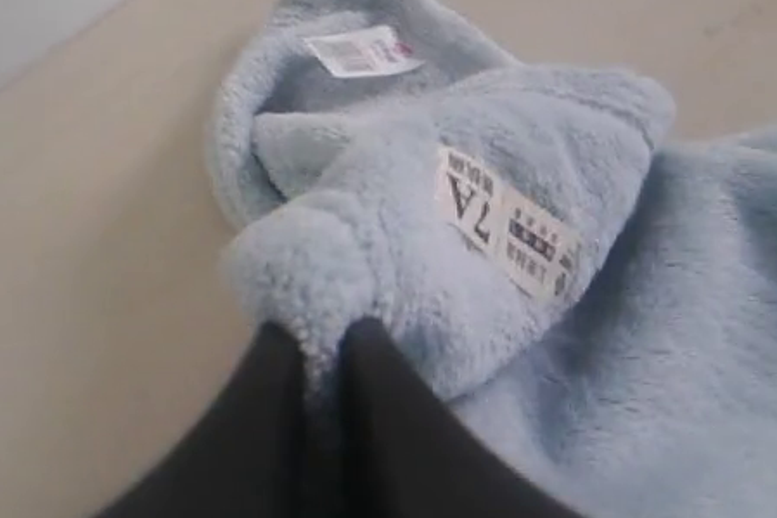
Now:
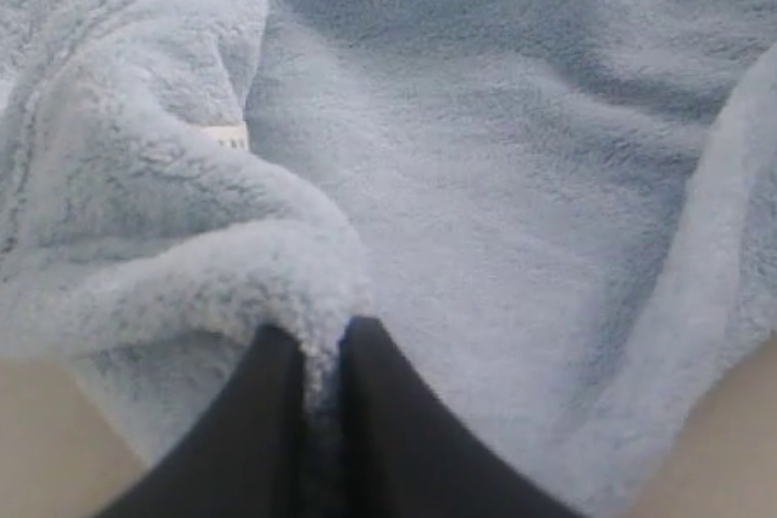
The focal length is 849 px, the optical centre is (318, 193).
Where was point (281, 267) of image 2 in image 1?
moved
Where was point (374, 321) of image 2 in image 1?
moved
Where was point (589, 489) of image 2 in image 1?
out of view
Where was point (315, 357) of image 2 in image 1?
moved
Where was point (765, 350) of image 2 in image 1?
out of view
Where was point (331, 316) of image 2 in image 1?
moved
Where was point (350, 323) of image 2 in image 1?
moved
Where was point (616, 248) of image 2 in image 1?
out of view
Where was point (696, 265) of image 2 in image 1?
out of view
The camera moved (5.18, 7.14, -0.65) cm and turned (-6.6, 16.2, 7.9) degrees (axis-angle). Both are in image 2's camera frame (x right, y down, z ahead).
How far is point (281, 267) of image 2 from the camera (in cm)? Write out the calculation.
In image 1: it moved, so can't triangulate
Depth ≈ 12.5 cm
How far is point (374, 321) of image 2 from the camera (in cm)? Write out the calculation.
In image 1: it moved, so can't triangulate
Depth ≈ 11.5 cm
